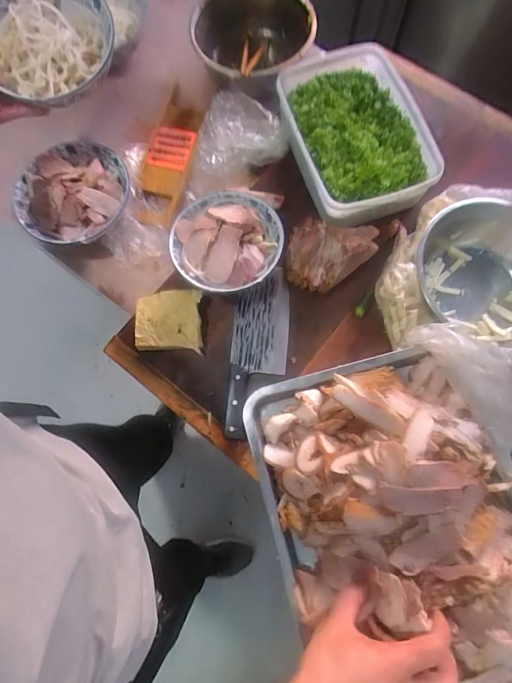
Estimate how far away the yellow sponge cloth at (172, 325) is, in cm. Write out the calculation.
Edges: (134, 321), (201, 321)
Real size ≈ 11.4 cm
Apparent size = 201 − 134 = 67 px
Focal length ≈ 390 px
Distance from the camera = focal length × real size ÷ apparent size = 390 × 11.4 ÷ 67 = 66.4 cm
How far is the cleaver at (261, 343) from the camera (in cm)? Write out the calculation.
Edges: (254, 287), (242, 440)
Real size ≈ 25.7 cm
Apparent size = √((254 − 242)² + (440 − 287)²) = 153 px
Distance from the camera = focal length × real size ÷ apparent size = 390 × 25.7 ÷ 153 = 65.5 cm
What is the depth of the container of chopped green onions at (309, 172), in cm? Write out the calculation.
Edges: (326, 53), (393, 214)
Real size ≈ 31.9 cm
Apparent size = √((393 − 326)² + (214 − 53)²) = 174 px
Distance from the camera = focal length × real size ÷ apparent size = 390 × 31.9 ÷ 174 = 71.5 cm
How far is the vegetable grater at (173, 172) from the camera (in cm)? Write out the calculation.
Edges: (180, 107), (151, 225)
Real size ≈ 25.1 cm
Apparent size = √((180 − 151)² + (225 − 107)²) = 122 px
Distance from the camera = focal length × real size ÷ apparent size = 390 × 25.1 ÷ 122 = 80.2 cm
